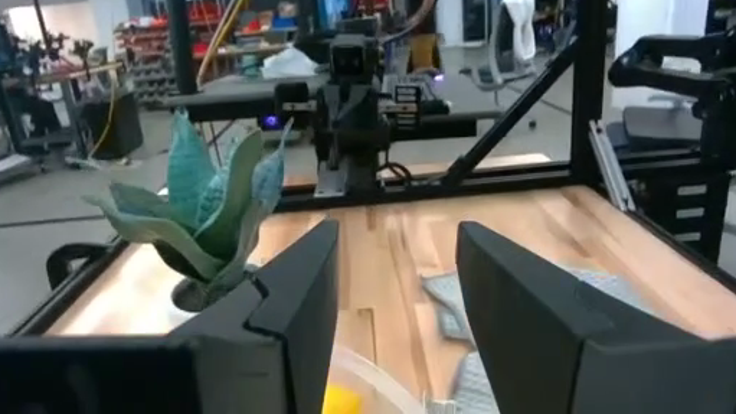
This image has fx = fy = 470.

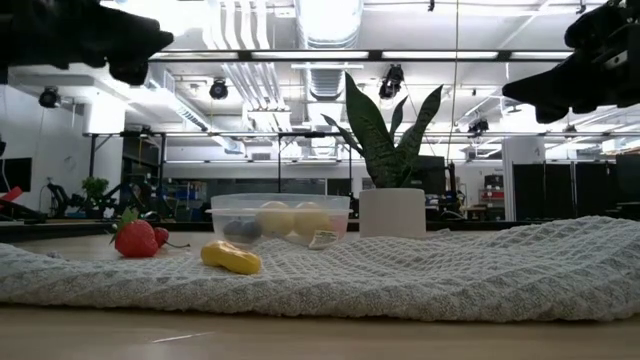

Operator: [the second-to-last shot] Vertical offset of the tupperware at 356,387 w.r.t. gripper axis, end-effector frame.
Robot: Go 19.6 cm down.
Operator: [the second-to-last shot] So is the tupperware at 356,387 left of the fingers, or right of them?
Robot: Left, no doubt.
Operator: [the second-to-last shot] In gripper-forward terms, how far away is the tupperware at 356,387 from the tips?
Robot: 14.6 cm.
